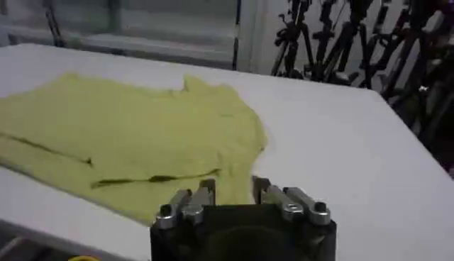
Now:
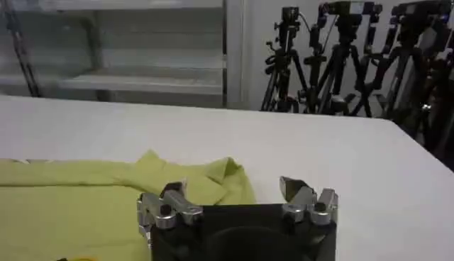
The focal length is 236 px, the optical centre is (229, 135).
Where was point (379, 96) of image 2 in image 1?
[382, 77]
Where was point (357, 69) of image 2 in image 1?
[364, 49]
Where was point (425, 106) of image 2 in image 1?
[421, 87]
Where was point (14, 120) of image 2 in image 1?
[53, 66]
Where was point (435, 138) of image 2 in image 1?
[428, 121]
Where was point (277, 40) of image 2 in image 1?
[289, 12]
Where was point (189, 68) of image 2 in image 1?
[203, 35]
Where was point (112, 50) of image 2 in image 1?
[130, 11]
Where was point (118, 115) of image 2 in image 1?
[140, 69]
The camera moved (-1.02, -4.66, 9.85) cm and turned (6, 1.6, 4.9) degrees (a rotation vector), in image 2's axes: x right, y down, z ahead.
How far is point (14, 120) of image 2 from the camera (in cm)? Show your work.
Same point in image 1: (53, 66)
Lens distortion: small
Without the rotation = (53, 66) rotated by (-6, -1.6, -4.9) degrees = (42, 106)
Shift in x = 42 − 14 = 28 px
Pixels from centre = 42 − 229 = -187 px
Depth = (focal length × move right − pixels from centre × move ahead) ÷ shift = (236 × (-1.02) − (-187) × 9.85) ÷ 28 = (-240.72 − (-1841.95)) ÷ 28 = 1601.23 ÷ 28 = 57.2 cm
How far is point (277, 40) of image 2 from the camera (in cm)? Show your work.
Same point in image 1: (289, 12)
Lens distortion: small
Without the rotation = (289, 12) rotated by (-6, -1.6, -4.9) degrees = (270, 38)
Shift in x = 270 − 277 = -7 px, too small to triangulate
Depth ≈ 112.1 cm
